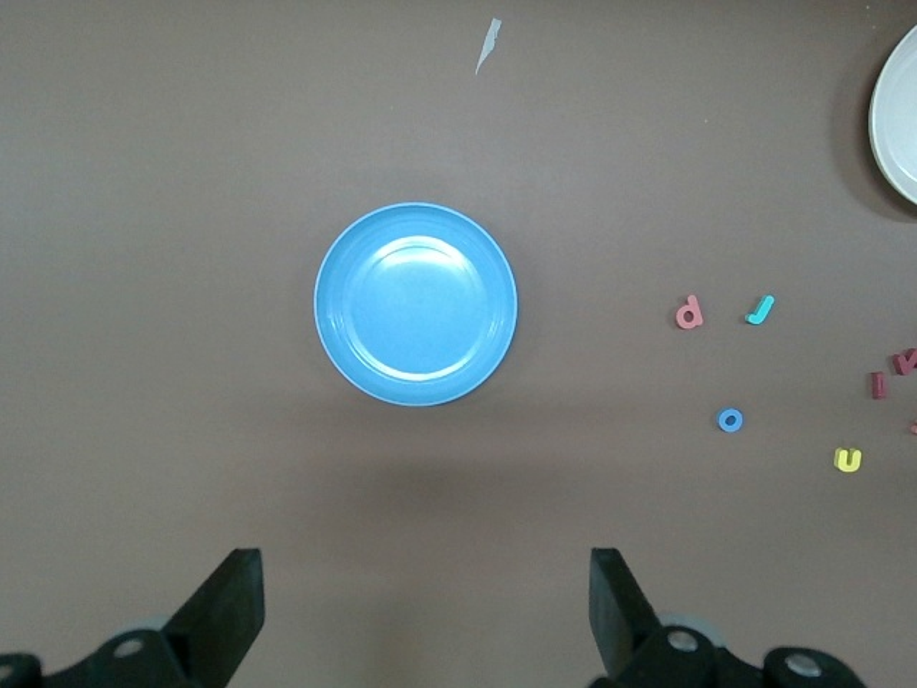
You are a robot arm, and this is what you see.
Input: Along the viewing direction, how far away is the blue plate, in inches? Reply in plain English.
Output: Somewhere near 21.8 inches.
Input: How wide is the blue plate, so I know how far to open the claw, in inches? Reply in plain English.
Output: I'd estimate 7.7 inches.
